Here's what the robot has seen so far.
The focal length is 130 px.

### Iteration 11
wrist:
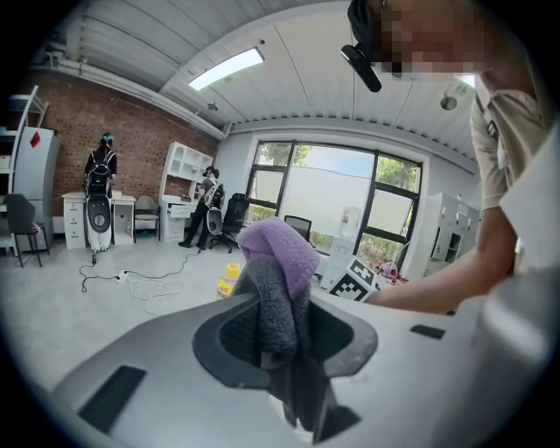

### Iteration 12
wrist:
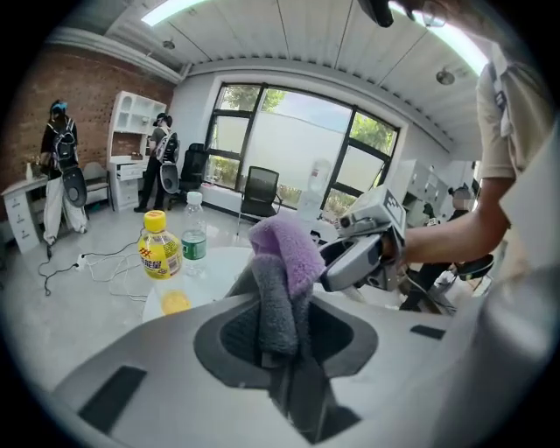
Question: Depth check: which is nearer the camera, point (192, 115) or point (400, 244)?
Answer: point (400, 244)

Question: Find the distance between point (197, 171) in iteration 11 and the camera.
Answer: about 261 cm

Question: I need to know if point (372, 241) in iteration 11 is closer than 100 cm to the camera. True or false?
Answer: false

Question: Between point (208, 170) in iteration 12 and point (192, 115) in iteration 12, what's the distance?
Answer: about 122 cm

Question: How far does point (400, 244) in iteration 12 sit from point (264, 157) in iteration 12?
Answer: about 259 cm

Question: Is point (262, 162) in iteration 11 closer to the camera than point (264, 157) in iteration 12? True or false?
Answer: false

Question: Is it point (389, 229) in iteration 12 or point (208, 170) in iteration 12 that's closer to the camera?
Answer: point (389, 229) in iteration 12

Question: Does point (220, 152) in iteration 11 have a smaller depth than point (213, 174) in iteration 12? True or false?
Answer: false

